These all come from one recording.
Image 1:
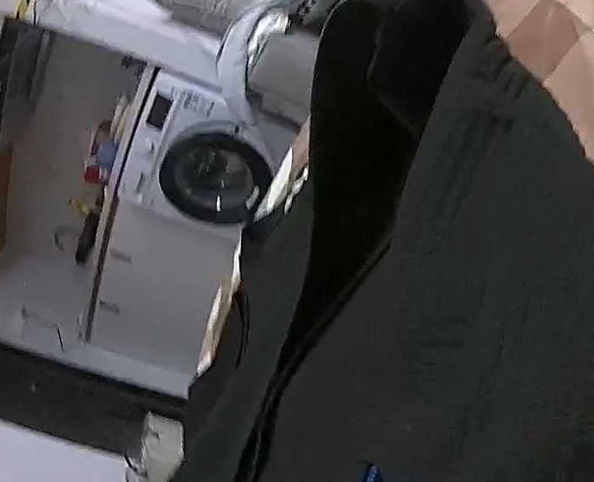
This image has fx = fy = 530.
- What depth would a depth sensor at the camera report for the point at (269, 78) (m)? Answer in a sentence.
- The point at (269, 78) sits about 1.80 meters away.
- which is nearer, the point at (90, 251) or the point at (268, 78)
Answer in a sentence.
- The point at (268, 78) is closer to the camera.
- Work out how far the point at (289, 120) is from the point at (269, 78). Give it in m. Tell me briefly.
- Just about 0.30 meters.
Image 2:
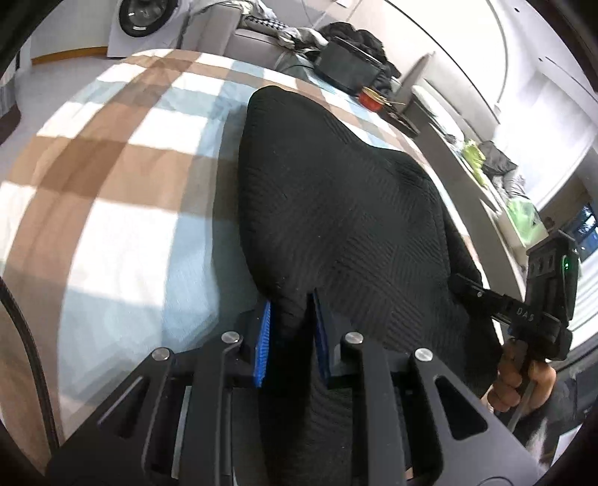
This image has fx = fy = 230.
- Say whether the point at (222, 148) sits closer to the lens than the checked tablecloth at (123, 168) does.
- No.
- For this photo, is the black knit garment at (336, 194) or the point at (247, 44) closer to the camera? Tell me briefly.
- The black knit garment at (336, 194), I think.
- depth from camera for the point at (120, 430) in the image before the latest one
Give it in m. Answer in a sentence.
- It's roughly 3.12 meters from the lens.
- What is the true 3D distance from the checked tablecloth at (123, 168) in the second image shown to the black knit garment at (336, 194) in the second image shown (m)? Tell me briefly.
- Roughly 0.19 meters.
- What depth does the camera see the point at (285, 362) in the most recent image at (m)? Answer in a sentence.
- It's about 0.11 meters away.
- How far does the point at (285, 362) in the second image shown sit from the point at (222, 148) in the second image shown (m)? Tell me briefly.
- Roughly 0.20 meters.
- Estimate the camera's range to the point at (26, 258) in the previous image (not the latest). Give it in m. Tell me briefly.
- About 3.31 meters.
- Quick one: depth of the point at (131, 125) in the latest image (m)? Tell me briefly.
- 0.18 meters or so.
